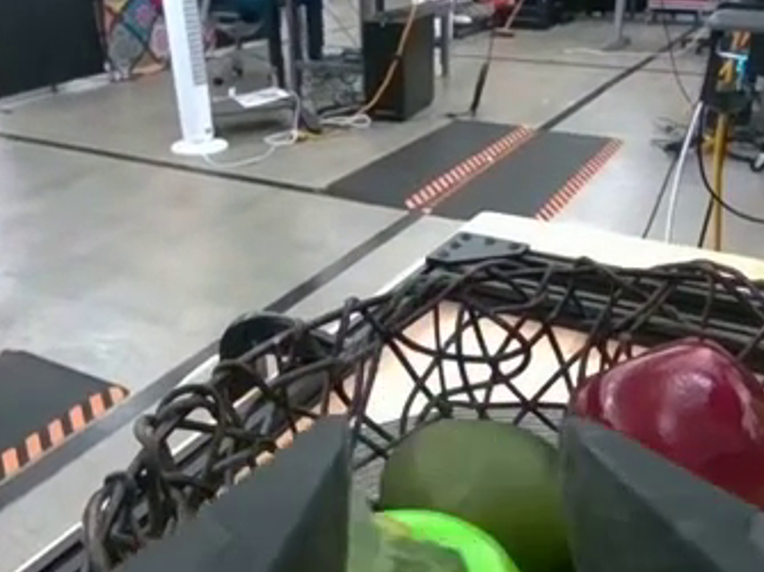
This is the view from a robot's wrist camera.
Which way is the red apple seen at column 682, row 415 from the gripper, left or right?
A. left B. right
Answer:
B
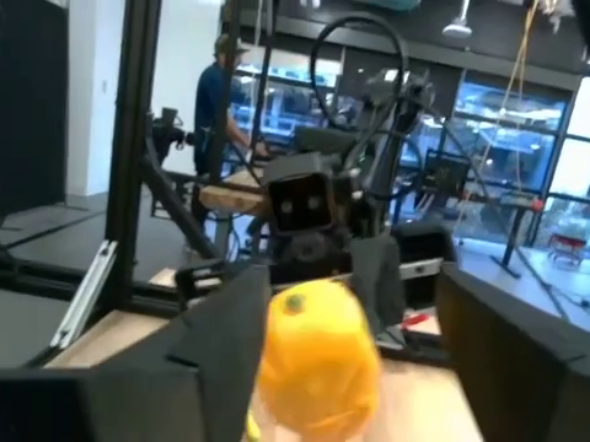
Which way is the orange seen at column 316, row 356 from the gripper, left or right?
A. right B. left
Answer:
B
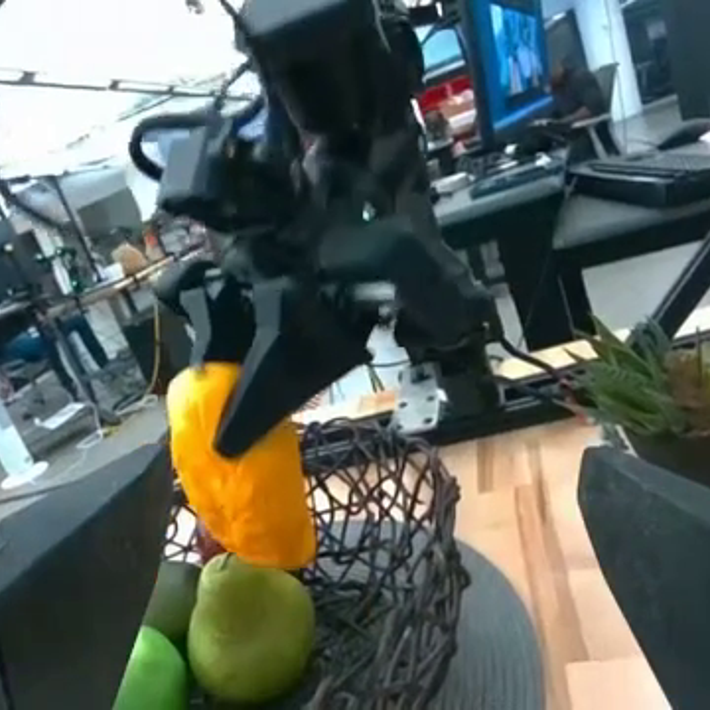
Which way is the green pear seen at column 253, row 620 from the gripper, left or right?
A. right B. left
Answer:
B
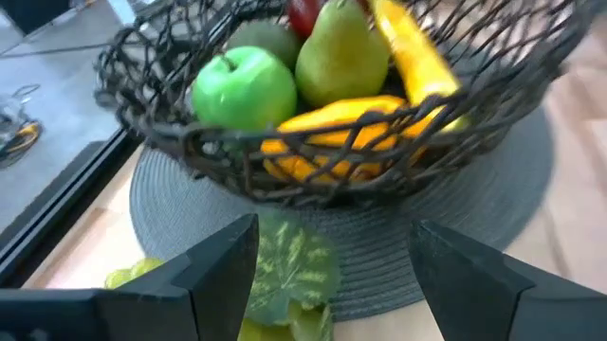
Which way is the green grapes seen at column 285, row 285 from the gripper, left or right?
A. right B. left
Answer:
B
